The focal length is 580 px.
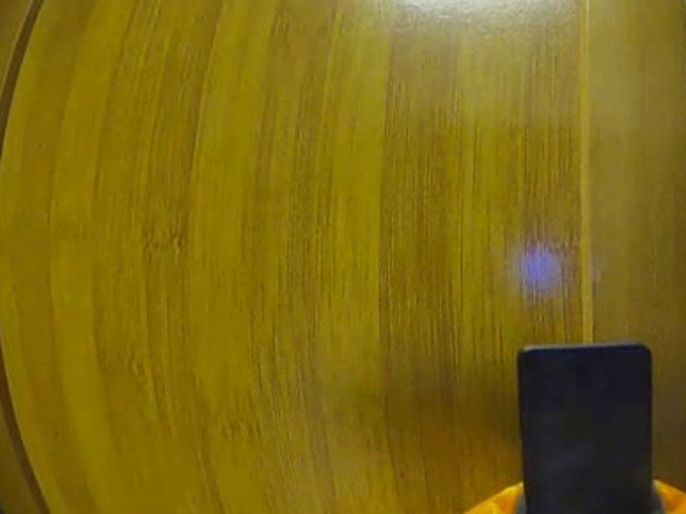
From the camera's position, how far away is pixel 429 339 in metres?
0.155

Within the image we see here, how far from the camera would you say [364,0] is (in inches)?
6.23

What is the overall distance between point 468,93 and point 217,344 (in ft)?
0.362

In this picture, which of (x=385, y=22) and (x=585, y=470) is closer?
(x=585, y=470)

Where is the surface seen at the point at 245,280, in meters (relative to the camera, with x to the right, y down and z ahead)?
(-0.029, 0.008, 0.166)

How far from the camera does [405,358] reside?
0.156 meters

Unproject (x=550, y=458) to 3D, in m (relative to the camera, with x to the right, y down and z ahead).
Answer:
(0.043, 0.053, 0.115)

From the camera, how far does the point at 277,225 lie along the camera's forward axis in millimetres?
163

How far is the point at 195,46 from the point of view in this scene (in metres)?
0.169

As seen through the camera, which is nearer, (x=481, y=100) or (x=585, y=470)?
(x=585, y=470)

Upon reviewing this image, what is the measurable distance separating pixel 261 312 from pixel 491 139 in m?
0.086

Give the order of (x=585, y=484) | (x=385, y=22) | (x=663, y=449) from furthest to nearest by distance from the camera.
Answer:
(x=385, y=22) → (x=663, y=449) → (x=585, y=484)

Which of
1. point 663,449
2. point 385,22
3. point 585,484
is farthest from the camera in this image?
point 385,22

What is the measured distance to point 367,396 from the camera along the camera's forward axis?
159mm

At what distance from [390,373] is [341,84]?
0.094 metres

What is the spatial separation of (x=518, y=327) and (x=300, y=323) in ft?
0.203

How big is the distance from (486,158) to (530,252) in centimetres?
3.2

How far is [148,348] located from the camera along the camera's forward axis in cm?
17.2

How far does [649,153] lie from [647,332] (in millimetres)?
59

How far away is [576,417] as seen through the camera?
11.4cm

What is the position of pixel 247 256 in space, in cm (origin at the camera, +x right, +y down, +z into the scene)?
(-2.8, 0.0, 16.5)

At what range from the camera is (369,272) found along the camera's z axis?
0.158 metres
